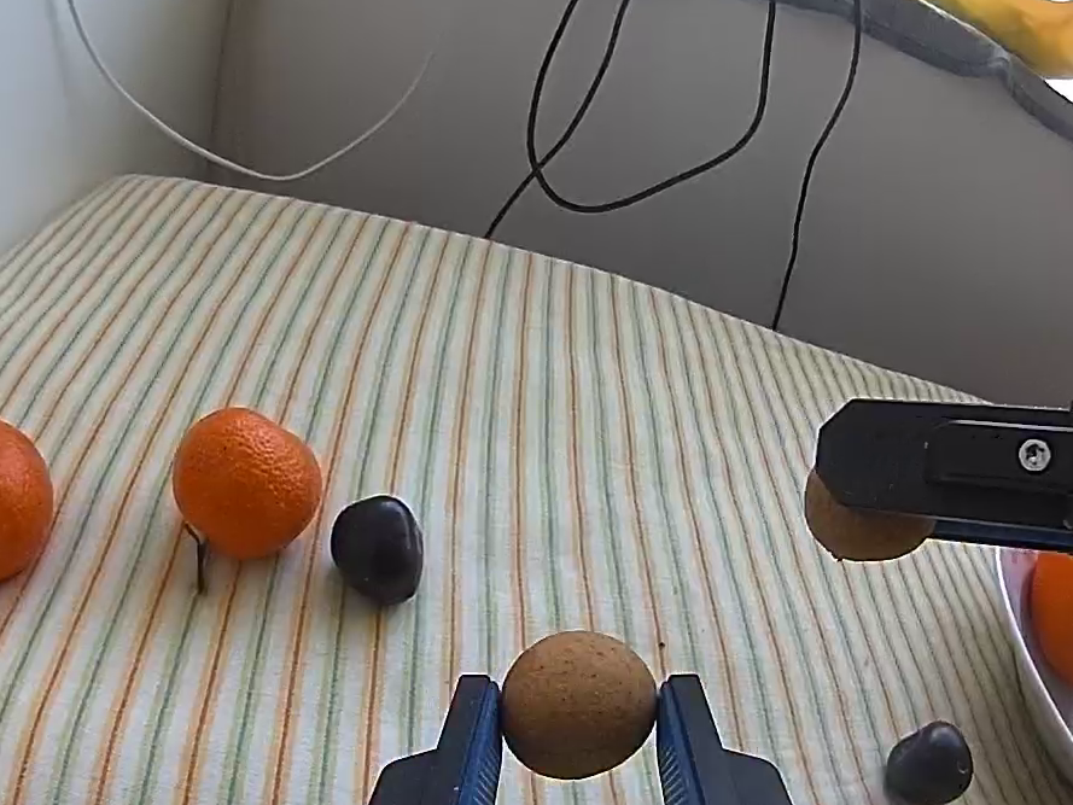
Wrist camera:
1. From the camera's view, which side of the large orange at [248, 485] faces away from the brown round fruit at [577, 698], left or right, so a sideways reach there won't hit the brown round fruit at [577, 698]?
left
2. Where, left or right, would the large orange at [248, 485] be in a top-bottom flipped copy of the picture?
left
